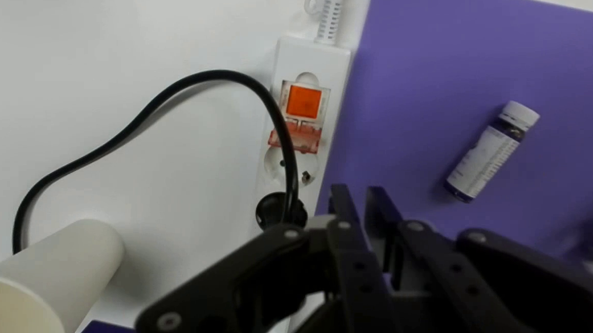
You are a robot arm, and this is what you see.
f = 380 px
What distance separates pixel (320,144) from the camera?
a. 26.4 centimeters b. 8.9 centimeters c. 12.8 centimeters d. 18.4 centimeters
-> a.
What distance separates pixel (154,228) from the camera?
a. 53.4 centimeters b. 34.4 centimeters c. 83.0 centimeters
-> b.
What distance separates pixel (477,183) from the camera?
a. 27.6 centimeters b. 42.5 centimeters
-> a.
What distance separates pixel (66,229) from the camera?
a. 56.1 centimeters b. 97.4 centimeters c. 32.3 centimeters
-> c.
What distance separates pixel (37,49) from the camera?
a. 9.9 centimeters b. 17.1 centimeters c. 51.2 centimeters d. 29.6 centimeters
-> d.
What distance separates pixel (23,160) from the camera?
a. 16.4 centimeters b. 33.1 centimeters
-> b.
